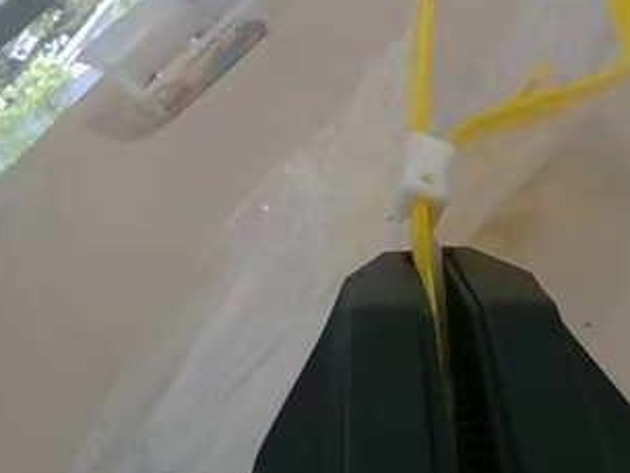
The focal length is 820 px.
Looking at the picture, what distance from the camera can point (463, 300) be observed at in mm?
79

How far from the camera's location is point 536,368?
7.0 cm

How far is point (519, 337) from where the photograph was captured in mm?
73

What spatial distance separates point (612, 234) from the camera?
0.185 meters

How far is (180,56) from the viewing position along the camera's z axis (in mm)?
456

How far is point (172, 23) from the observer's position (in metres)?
0.505

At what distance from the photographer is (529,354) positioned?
0.071 m

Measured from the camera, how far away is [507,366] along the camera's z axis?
0.229 feet
